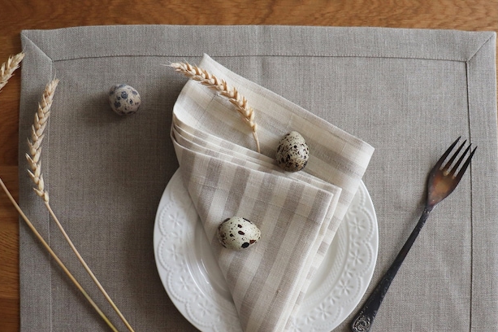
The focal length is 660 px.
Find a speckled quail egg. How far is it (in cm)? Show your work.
Location: (237, 233)
Edges: (218, 233), (260, 233)
Span in the image = 260 - 218 = 42 px
Physical span ≈ 3.6 cm
Distance from the camera = focal length · physical span / span in the image = 660 · 3.6 / 42 = 56.6 cm
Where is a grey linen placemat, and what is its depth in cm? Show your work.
Location: (143, 162)
Edges: (29, 214), (497, 211)
Span in the image = √((497 - 29)² + (214 - 211)²) = 468 px
Physical span ≈ 43.8 cm
Distance from the camera = focal length · physical span / span in the image = 660 · 43.8 / 468 = 61.8 cm
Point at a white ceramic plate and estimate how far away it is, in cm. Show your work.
Location: (214, 293)
Edges: (157, 264), (370, 278)
Span in the image = √((370 - 157)² + (278 - 264)²) = 213 px
Physical span ≈ 18.9 cm
Distance from the camera = focal length · physical span / span in the image = 660 · 18.9 / 213 = 58.6 cm
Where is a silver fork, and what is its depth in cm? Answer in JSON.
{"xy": [435, 195], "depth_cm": 61.2}
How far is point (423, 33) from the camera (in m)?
0.62
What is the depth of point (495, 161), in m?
0.62
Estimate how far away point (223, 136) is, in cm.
59.2
